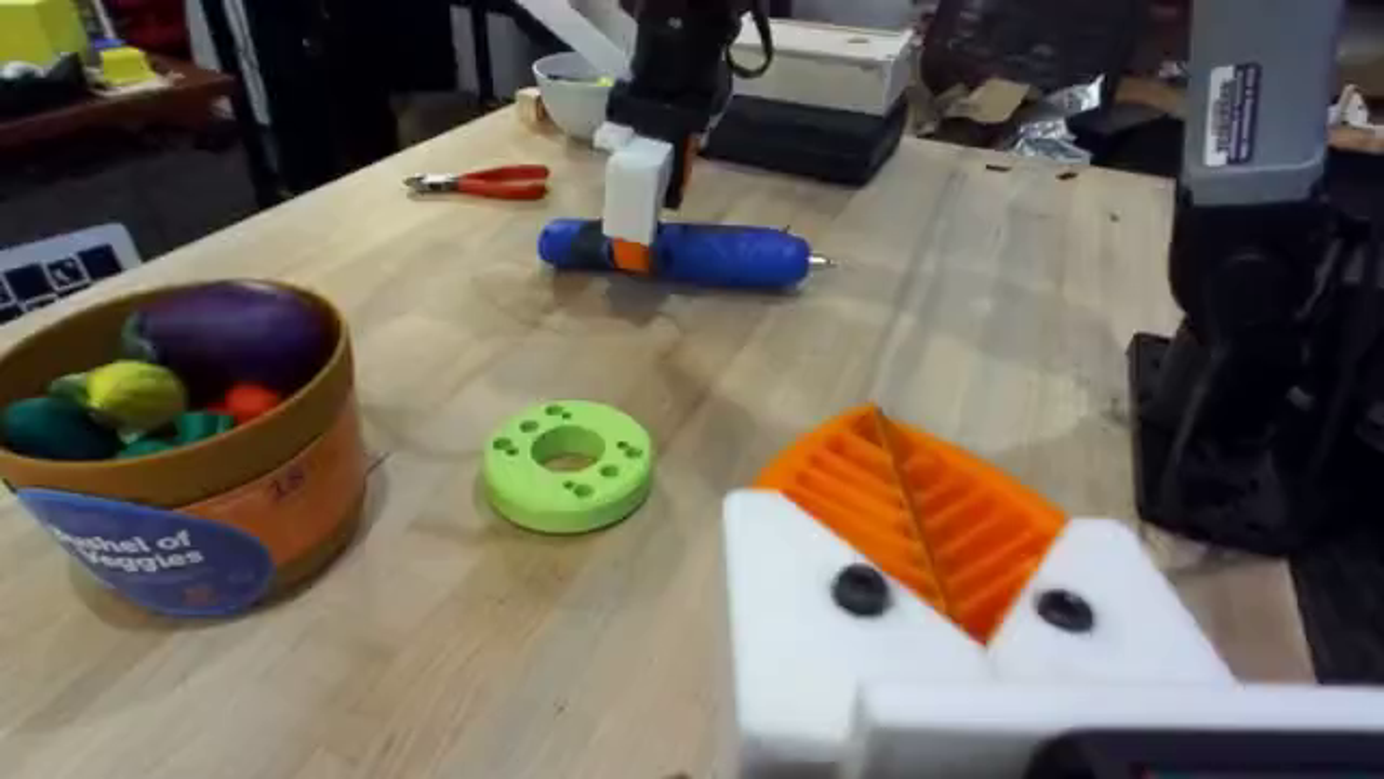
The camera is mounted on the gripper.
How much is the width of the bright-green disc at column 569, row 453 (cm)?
Probably around 8.5 centimeters.
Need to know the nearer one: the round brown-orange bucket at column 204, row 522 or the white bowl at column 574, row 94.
That would be the round brown-orange bucket.
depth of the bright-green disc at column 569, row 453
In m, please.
0.428 meters or so.
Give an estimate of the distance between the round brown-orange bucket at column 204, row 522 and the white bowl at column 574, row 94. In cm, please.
About 61.8 centimeters, straight-line.
